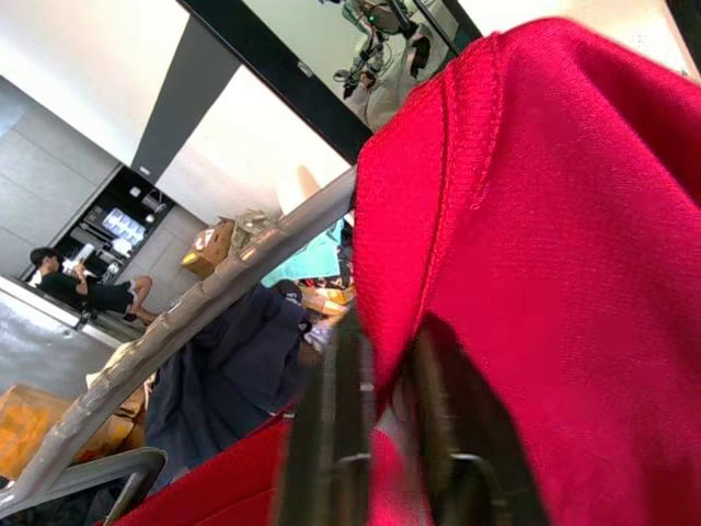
camera to the surface at 592,332 distance pls -> 10.1 cm
How much distance separates the camera from the surface at 414,191? -> 8.2 cm
Distance from camera to the surface at 423,149: does it exceed 5 cm? (yes/no) -> yes
Estimate the camera's range to the surface at 655,437. -> 10.5 cm
Looking at this photo, what's the depth of the surface at 520,216? -> 9.6 cm
How far is the surface at 520,216 from the surface at 537,217? -> 0.3 cm
The surface at 537,217 is how far from the camera? -> 9.5 cm
